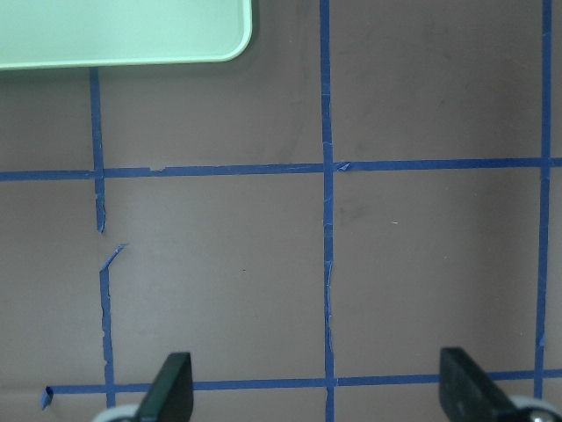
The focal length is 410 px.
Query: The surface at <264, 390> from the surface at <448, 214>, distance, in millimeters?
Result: 285 millimeters
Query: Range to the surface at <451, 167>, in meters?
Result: 0.444 meters
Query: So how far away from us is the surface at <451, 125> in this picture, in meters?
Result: 0.440 meters
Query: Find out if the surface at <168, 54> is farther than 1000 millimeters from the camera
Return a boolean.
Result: False
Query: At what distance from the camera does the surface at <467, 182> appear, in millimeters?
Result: 446 millimeters
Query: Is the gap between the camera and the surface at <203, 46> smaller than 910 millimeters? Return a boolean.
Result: True
